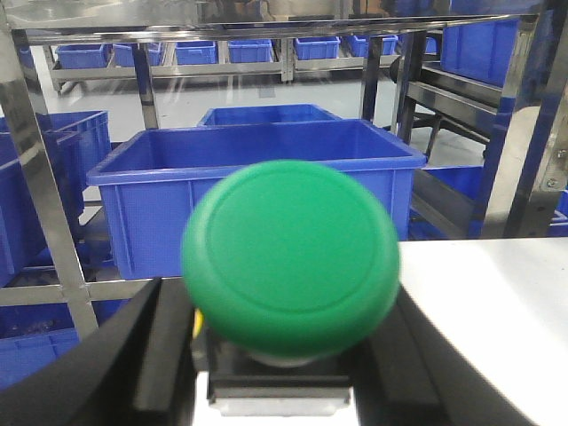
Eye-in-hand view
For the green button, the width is 4 cm.
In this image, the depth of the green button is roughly 8 cm.
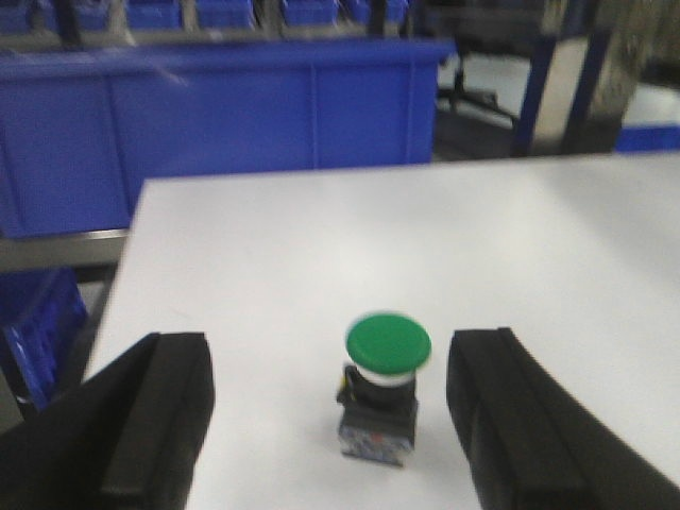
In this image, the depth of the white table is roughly 43 cm.
